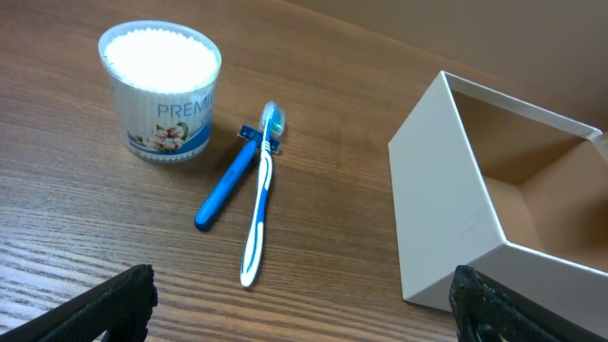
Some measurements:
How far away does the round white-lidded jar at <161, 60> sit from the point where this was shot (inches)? Around 8.6 inches.
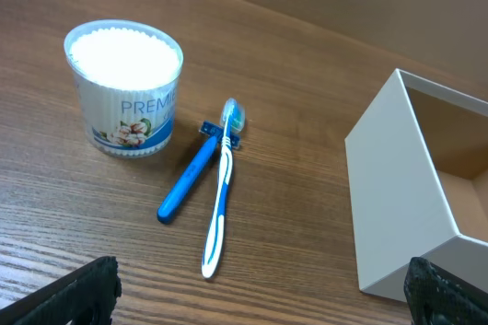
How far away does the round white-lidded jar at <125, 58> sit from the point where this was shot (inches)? Around 8.6 inches.
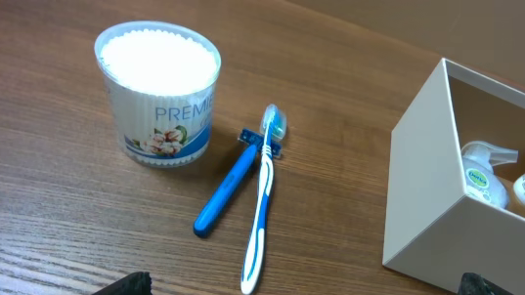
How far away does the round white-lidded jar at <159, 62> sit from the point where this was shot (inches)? Around 8.6 inches.
